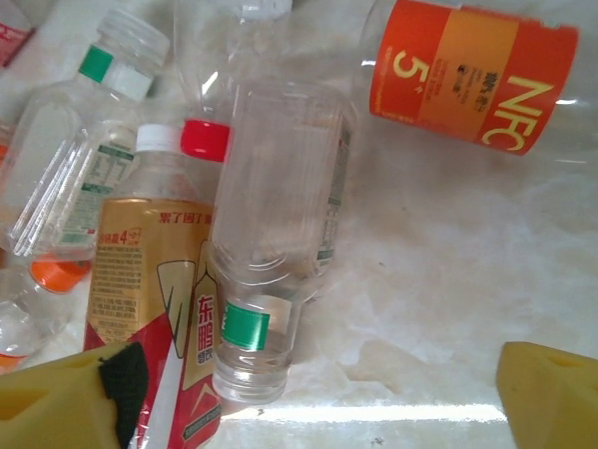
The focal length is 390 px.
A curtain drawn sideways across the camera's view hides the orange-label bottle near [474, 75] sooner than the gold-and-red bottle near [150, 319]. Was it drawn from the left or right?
Right.
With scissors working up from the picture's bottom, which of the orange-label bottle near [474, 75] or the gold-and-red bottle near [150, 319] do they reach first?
The gold-and-red bottle.
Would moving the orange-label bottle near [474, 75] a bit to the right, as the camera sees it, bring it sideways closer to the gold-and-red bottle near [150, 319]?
No.
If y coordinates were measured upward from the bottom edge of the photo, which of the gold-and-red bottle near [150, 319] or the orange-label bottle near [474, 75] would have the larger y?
The orange-label bottle.
